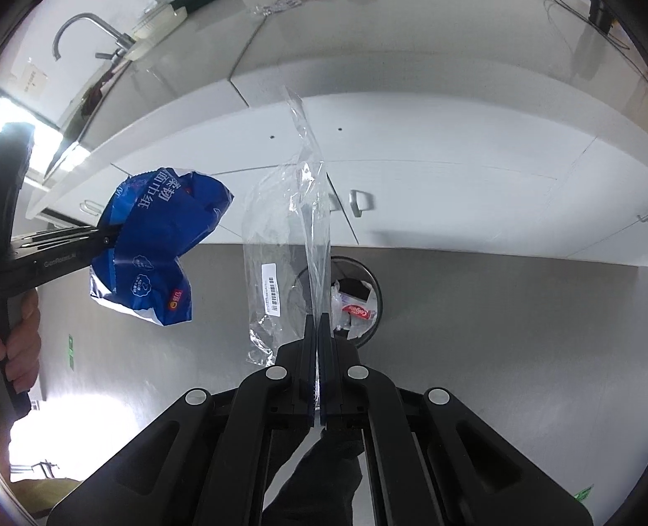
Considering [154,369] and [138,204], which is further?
[154,369]

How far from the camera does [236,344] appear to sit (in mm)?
943

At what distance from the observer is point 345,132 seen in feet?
0.926

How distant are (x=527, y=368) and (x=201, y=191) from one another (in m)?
1.035

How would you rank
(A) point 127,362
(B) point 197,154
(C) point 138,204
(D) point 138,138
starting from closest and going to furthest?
(C) point 138,204, (D) point 138,138, (B) point 197,154, (A) point 127,362

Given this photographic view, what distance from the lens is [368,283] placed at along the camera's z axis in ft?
2.282

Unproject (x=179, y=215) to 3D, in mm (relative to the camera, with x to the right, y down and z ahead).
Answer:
(-104, -34, 161)

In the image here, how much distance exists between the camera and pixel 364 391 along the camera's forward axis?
0.071m

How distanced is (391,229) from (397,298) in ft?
0.914

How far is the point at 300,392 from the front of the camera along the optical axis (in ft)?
0.244

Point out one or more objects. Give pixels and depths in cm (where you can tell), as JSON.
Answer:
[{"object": "clear plastic bag", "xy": [288, 239]}, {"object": "round trash bin", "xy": [358, 298], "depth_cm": 73.4}, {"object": "tap", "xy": [113, 32]}]

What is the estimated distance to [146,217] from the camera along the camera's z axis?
144 millimetres

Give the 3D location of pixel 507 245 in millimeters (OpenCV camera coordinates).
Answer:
(563, -53, 639)

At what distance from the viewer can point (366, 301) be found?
0.714 meters

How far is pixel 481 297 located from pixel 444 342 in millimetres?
196

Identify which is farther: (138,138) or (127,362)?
(127,362)

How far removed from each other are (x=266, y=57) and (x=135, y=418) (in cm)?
177.1

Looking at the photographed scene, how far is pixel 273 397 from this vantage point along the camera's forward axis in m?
0.071
